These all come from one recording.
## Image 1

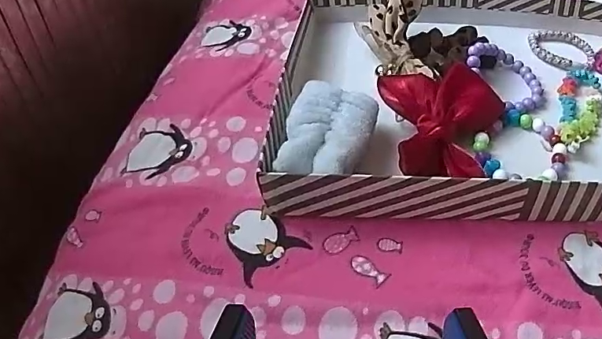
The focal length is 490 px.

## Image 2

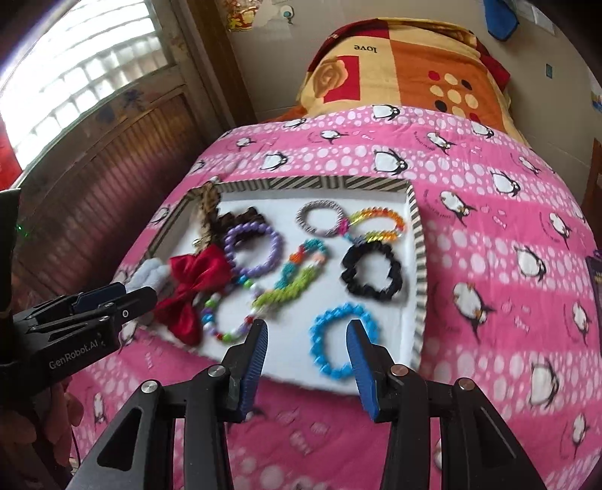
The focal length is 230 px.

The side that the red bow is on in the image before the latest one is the right.
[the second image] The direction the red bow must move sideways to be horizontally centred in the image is right.
